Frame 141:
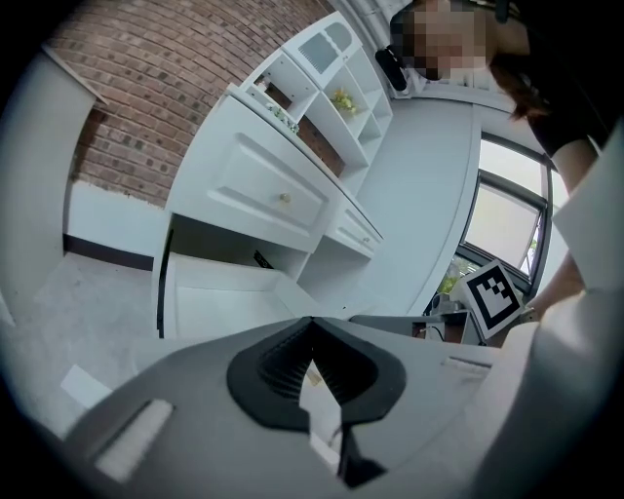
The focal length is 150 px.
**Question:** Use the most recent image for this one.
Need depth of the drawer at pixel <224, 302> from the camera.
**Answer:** The camera is separated from the drawer at pixel <224, 302> by 319 mm.

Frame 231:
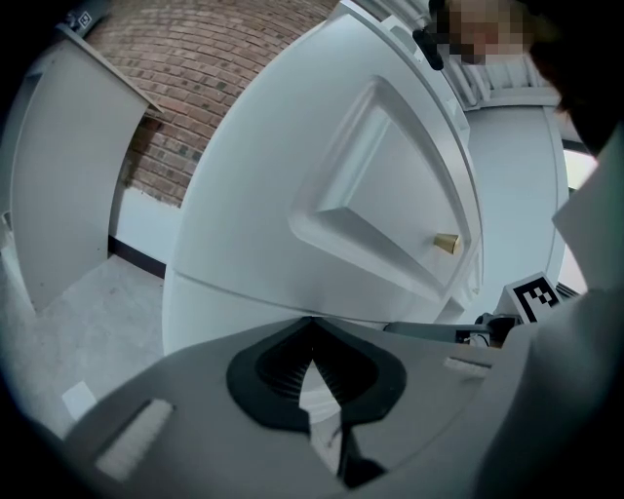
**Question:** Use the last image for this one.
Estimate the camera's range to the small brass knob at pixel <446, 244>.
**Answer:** The small brass knob at pixel <446, 244> is at a depth of 113 mm.

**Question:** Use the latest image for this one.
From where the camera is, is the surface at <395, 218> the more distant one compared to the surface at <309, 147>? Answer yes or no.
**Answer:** Yes.

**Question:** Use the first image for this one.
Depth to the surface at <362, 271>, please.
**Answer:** The distance from the camera to the surface at <362, 271> is 970 mm.

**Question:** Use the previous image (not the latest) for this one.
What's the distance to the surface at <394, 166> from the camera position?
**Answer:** Measured from the camera, the surface at <394, 166> is 1195 mm away.

